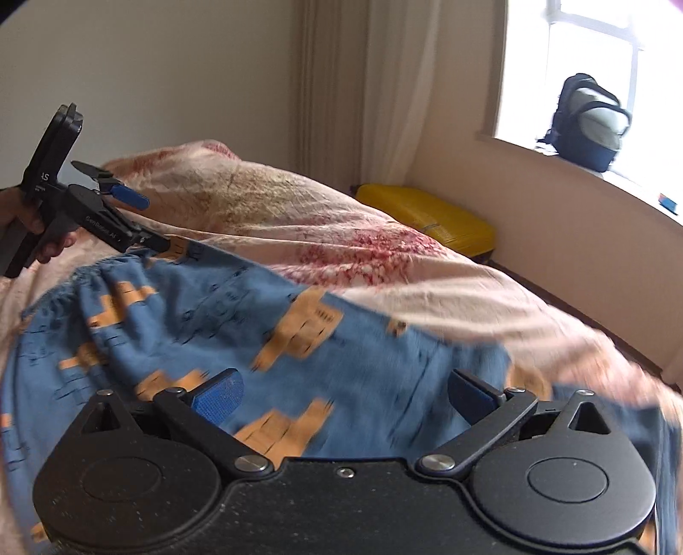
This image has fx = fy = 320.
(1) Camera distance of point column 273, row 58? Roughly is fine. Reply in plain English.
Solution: 5 feet or so.
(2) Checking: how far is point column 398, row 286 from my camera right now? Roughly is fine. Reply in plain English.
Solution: 1 foot from the camera.
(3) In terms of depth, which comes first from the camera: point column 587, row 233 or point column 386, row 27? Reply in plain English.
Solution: Point column 587, row 233 is closer.
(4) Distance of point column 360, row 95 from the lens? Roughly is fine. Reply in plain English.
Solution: About 5 feet from the camera.
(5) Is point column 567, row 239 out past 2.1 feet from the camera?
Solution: Yes
